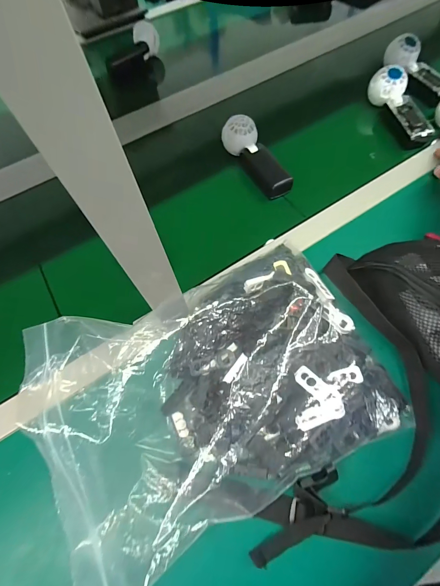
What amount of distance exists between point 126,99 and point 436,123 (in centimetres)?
70.8

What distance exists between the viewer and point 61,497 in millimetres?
255

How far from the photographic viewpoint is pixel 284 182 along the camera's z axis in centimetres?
46.9

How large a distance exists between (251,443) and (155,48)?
2.842 feet

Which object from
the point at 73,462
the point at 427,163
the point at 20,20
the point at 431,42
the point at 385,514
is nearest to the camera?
the point at 20,20

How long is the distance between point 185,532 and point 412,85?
0.843 m

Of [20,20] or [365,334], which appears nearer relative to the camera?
[20,20]

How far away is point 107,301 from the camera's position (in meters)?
0.495

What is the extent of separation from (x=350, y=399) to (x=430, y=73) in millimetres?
669

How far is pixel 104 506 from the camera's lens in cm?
27.8

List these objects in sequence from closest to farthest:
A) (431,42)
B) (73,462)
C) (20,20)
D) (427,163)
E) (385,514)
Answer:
1. (20,20)
2. (73,462)
3. (385,514)
4. (427,163)
5. (431,42)

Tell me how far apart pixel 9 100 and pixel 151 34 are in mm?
747

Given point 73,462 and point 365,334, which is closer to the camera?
point 73,462

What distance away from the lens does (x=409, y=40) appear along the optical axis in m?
0.584

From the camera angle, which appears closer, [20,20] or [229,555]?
[20,20]

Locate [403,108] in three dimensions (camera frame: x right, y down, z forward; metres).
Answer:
(0.341, -0.343, 0.524)

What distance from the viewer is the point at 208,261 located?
53.0cm

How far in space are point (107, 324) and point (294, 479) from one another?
258 millimetres

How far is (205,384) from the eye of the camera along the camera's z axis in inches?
13.28

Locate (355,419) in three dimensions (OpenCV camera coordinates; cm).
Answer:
(15.0, 14.0, 31.3)

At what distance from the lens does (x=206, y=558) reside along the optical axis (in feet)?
0.998

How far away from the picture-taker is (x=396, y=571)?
0.899 ft

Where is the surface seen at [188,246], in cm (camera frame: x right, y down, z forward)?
(-5.9, -8.7, 53.0)
